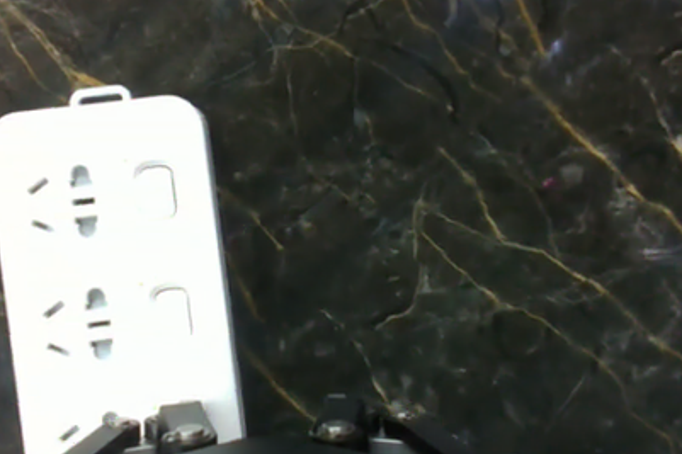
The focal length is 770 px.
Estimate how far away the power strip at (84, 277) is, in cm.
25.4
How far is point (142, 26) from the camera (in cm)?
28.1
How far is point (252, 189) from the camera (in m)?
0.283
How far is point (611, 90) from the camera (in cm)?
28.5
